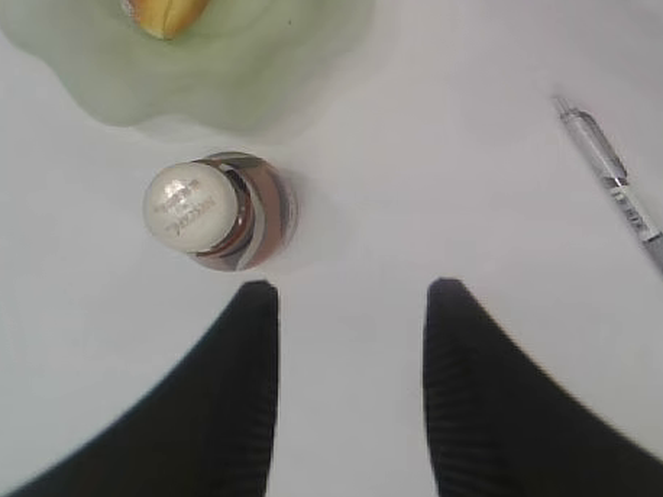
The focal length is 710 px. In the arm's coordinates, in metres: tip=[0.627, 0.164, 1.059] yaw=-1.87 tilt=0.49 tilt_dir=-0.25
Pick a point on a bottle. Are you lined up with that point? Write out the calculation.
Bottle: at (223, 207)
Going straight down, the gripper lands at: (357, 260)
Gap right in the picture ≈ -0.048 m
Gap up in the picture ≈ 0.025 m
Picture right, in the arm's axes = (cos(yaw), sin(yaw)) = (cos(-1.87), sin(-1.87)) = (-0.295, -0.956)
Picture up, in the arm's axes = (-sin(yaw), cos(yaw)) = (0.956, -0.295)
Move = gap right * picture right + gap up * picture up = -0.048 * (-0.295, -0.956) + 0.025 * (0.956, -0.295) = (0.038, 0.039) m
New position = tip + move = (0.627, 0.164) + (0.038, 0.039) = (0.665, 0.203) m
Length of the move = sqrt(0.038^2 + 0.039^2) = 0.054 m
Lined up (within 0.02 m)? 0.054 >= 0.02, so no
